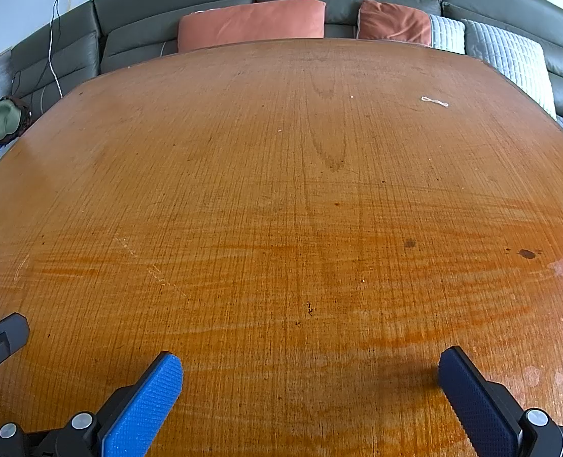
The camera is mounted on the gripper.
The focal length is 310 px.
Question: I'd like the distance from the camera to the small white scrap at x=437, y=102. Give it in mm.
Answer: I'd say 240 millimetres.

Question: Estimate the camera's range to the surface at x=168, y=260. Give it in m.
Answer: The depth is 0.139 metres.

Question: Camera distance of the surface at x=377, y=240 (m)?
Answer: It's 0.136 metres away.

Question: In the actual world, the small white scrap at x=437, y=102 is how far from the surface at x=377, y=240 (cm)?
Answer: roughly 18.7 centimetres

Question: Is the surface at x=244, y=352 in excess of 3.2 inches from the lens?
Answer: Yep

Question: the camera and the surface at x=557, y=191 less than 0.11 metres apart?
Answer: Nope

